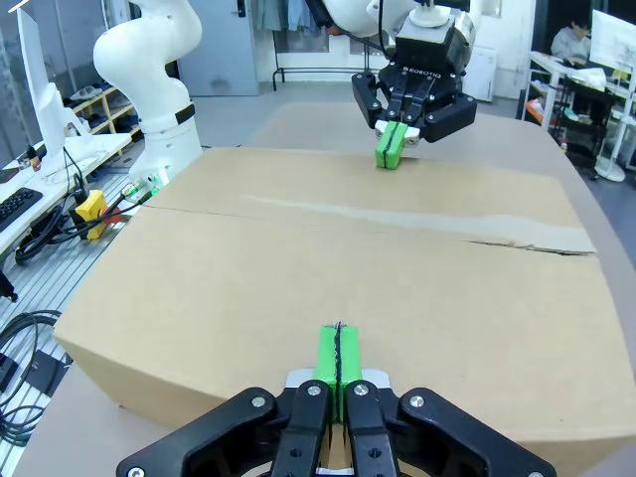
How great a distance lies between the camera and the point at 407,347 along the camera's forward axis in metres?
0.159

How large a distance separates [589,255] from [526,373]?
11.2 centimetres

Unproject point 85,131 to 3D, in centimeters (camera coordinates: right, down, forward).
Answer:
(-75.5, -37.5, 95.2)

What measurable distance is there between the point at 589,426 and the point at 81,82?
357.4 cm

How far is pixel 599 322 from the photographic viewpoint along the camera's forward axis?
0.510 feet

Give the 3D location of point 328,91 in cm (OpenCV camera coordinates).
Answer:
(8.8, -162.0, 351.6)

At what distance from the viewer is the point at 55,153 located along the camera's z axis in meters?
0.645

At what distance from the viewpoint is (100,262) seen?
215 millimetres

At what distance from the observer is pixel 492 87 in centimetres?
323.9

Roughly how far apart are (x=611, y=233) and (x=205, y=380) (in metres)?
0.509

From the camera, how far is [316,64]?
3669 millimetres

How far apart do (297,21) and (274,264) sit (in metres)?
3.788

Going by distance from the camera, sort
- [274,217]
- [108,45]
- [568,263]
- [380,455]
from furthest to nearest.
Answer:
[108,45], [274,217], [568,263], [380,455]

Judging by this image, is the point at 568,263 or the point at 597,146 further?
the point at 597,146

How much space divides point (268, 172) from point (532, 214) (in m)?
0.216

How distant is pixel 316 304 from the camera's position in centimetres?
18.1

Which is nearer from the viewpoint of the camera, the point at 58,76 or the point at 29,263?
the point at 29,263

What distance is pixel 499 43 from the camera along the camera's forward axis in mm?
3127

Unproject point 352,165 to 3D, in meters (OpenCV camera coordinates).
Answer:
(0.028, -0.070, 0.302)

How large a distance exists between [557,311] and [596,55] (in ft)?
9.560

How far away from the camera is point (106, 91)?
241.0 cm

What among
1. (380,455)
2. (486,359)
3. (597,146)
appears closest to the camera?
(380,455)

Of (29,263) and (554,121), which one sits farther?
(554,121)
